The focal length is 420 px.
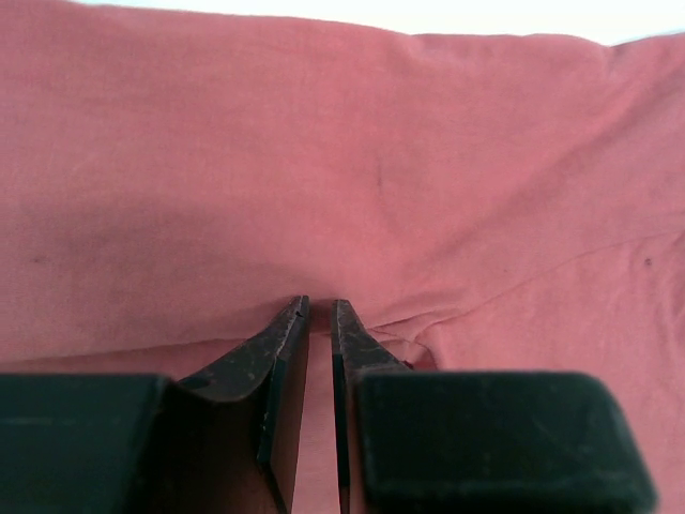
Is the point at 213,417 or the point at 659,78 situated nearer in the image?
the point at 213,417

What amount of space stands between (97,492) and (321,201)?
0.131 meters

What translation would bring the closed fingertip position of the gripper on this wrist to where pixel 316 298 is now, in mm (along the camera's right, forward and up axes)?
(-1, 7, 3)

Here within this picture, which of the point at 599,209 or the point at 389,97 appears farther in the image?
the point at 599,209

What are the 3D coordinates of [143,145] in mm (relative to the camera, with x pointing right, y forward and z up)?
(-63, 137, 38)

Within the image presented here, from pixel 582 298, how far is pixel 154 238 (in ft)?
0.602

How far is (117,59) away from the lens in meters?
0.135

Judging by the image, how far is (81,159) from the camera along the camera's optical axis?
0.130m

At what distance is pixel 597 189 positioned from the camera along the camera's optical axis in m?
0.188

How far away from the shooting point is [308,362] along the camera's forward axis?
0.158 m

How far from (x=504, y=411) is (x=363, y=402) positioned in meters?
0.011

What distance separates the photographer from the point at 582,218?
188 millimetres

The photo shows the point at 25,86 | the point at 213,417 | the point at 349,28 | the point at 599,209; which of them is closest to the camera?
the point at 213,417

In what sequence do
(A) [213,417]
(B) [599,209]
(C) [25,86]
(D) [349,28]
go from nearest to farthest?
1. (A) [213,417]
2. (C) [25,86]
3. (D) [349,28]
4. (B) [599,209]

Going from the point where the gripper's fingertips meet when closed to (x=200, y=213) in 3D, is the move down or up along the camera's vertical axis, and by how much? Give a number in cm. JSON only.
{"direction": "up", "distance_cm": 3.3}

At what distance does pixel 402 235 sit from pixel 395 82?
58 millimetres

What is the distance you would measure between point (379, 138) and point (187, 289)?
0.089 m

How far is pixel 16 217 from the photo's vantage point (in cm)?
12.6

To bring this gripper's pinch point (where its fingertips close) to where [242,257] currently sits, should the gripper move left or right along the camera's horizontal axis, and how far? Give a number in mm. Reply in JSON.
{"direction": "left", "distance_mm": 27}

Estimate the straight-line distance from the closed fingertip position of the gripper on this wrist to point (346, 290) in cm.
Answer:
1.4

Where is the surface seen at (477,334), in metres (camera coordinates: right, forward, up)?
(0.059, 0.173, -0.030)

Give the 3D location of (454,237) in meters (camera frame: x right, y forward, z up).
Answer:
(0.049, 0.171, 0.010)

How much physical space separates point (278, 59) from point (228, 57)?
0.69 inches

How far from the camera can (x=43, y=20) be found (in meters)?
0.129

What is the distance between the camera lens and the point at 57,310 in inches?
5.23

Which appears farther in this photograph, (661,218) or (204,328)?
(661,218)

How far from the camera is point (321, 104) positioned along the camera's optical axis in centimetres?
15.4
